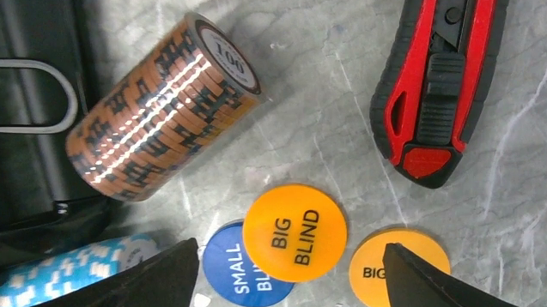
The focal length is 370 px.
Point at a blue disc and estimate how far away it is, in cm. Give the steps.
Pixel: (238, 272)
Endpoints: (212, 235), (269, 306)
Size in the image = sqrt((269 - 212)**2 + (306 - 235)**2) = 91 px
True size ~ 4.8 cm
Depth = focal length * true size / size in the image = 370 * 4.8 / 91 = 19.5 cm
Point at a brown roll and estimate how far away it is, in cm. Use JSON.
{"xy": [161, 110], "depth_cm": 12.6}
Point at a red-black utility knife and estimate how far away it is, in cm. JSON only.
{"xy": [435, 83], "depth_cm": 13.1}
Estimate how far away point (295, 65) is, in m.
0.153
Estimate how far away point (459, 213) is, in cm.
16.8
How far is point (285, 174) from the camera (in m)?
0.171
